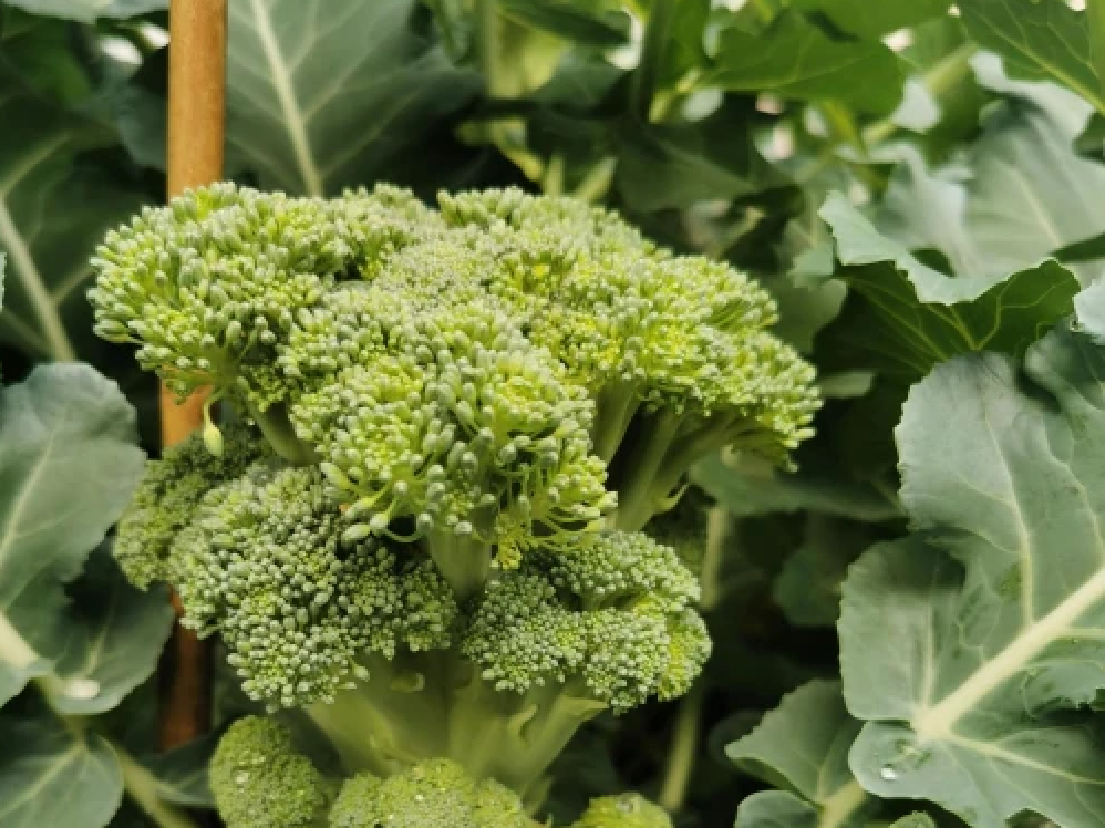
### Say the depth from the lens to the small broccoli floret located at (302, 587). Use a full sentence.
The small broccoli floret located at (302, 587) sits 33.4 centimeters from the camera.

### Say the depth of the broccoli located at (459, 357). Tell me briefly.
The broccoli located at (459, 357) sits 32.3 centimeters from the camera.

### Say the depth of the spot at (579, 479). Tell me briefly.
The spot at (579, 479) sits 32.8 centimeters from the camera.

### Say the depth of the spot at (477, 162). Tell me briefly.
The spot at (477, 162) sits 45.4 centimeters from the camera.

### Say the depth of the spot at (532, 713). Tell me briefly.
The spot at (532, 713) sits 36.8 centimeters from the camera.

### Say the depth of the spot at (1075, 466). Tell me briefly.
The spot at (1075, 466) sits 36.1 centimeters from the camera.

